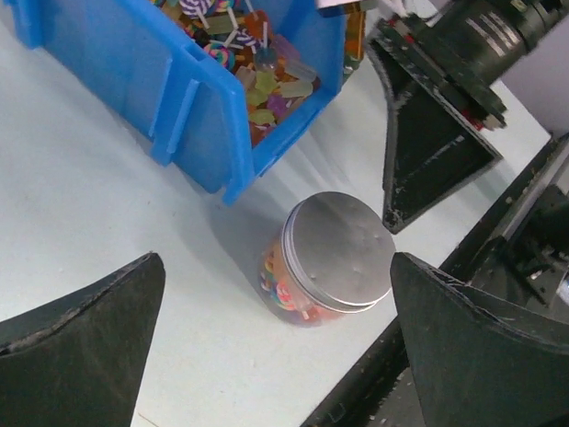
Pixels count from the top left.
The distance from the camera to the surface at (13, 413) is 6.7 centimetres.
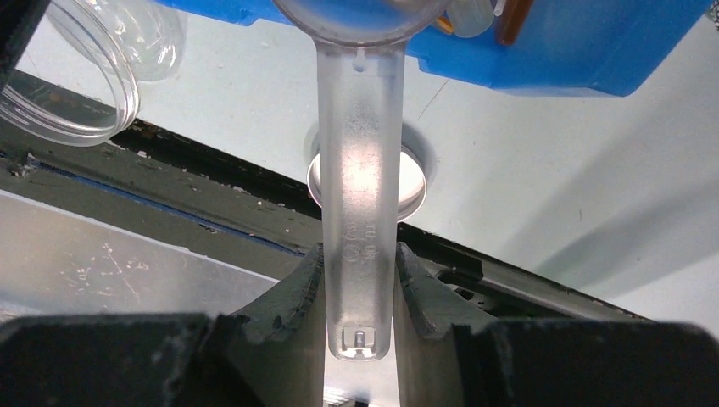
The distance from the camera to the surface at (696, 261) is 29.2 centimetres.
